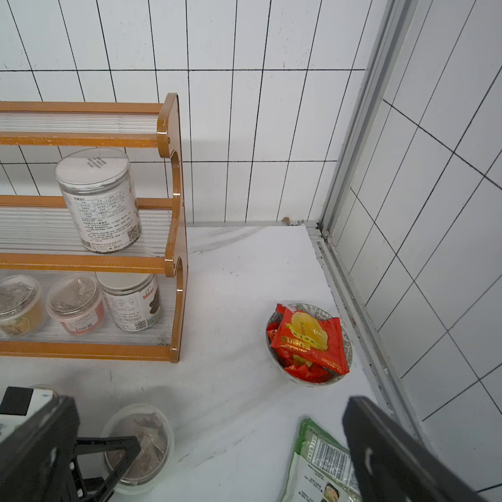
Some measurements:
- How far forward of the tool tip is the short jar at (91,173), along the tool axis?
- Along the tool axis, the short jar at (91,173) sits beyond the tool tip by 25.3 centimeters.
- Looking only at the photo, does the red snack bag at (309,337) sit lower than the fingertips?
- No.
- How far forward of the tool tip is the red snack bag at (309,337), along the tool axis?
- Along the tool axis, the red snack bag at (309,337) sits beyond the tool tip by 23.5 centimeters.
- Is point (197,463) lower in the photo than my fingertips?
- Yes.
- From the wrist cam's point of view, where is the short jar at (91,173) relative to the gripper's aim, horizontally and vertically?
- For the TCP to aim directly at the short jar at (91,173), the required in-plane correction is 13.5 centimeters left and 2.0 centimeters up.
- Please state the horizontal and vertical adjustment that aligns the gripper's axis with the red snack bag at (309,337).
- The alignment correction needed for the red snack bag at (309,337) in the tool frame is 13.4 centimeters right and 18.4 centimeters down.
